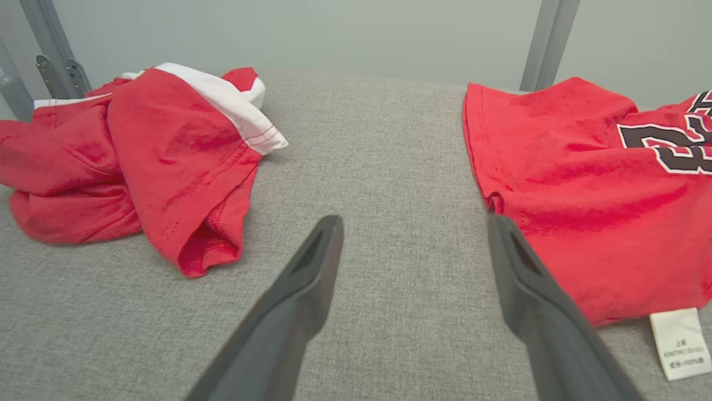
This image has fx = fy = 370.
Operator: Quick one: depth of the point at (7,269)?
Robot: It's roughly 21.6 centimeters from the lens.
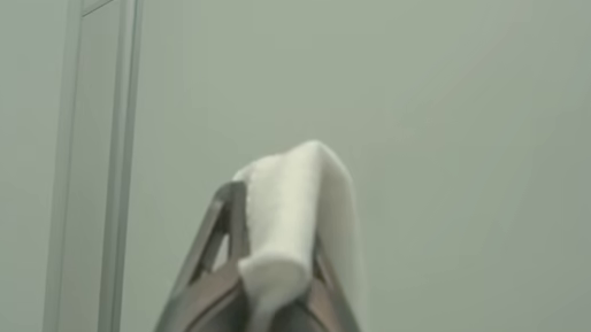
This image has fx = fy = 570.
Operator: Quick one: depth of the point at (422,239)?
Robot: It's roughly 67.2 centimeters from the lens.
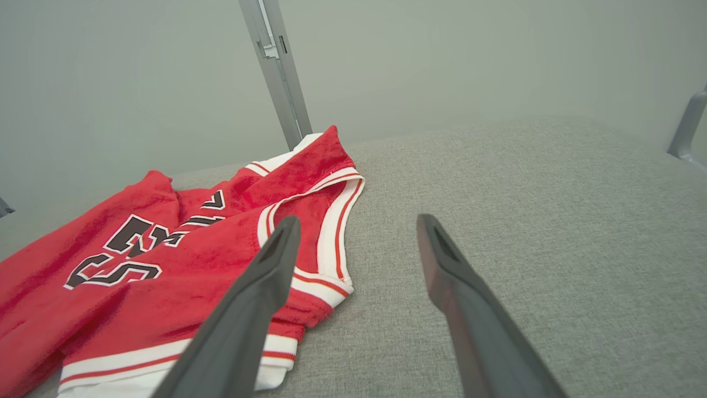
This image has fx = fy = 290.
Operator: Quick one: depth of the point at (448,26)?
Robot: It's roughly 61.2 centimeters from the lens.
